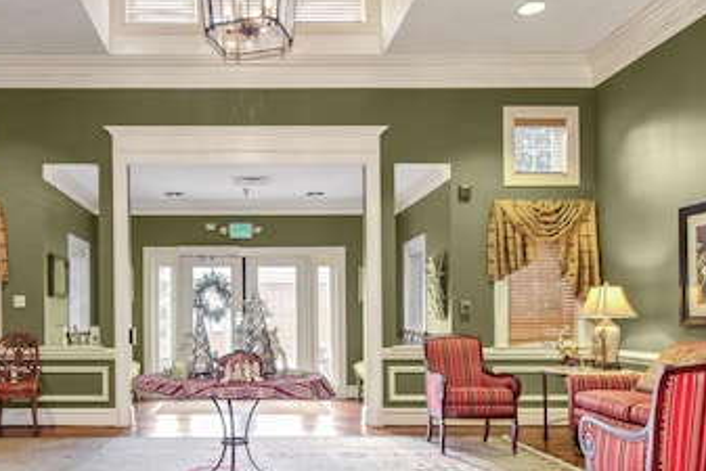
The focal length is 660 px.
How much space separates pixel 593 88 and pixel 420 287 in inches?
136

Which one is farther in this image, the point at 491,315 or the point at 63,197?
the point at 63,197

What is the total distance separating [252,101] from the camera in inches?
258

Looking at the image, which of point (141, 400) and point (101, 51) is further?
point (141, 400)

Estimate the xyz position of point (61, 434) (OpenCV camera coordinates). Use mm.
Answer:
(-2681, 1827, 5563)

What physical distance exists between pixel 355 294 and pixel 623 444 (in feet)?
27.4

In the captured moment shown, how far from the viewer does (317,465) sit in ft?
15.2

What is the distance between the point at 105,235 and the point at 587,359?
464cm

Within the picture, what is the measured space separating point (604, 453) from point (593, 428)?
0.45ft

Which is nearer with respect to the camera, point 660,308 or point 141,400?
point 660,308

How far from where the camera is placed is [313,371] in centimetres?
1102

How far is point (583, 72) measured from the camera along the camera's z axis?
23.2 feet

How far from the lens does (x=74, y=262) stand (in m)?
8.94

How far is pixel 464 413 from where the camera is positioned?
17.7 ft

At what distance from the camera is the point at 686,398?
2695 millimetres

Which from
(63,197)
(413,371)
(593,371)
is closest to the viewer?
(593,371)

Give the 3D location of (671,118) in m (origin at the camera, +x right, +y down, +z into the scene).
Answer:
(2.49, -0.89, 5.96)

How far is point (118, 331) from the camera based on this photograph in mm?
6064

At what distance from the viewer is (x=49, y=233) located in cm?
710

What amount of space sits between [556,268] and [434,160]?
5.31 ft

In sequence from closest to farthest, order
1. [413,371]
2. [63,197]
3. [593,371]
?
1. [593,371]
2. [413,371]
3. [63,197]

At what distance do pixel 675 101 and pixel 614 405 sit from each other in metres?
2.62

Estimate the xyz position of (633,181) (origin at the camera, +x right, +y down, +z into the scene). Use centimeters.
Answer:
(242, -43, 642)
